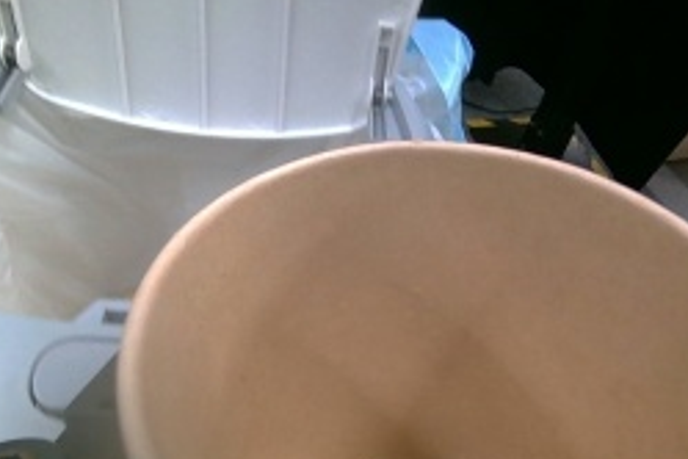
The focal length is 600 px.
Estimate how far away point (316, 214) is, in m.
0.098
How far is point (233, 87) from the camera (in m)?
0.252
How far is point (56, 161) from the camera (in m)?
0.266
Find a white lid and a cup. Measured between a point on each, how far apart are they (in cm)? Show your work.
White lid: pixel (216, 51), depth ≈ 24.3 cm
Cup: pixel (465, 413), depth ≈ 14.8 cm
Offset across the image ≈ 15.4 cm
Depth offset = 24.3 - 14.8 = 9.5 cm
Straight-line distance = √(offset across the image² + depth offset²) = √(15.4² + 9.5²) = 18.1 cm
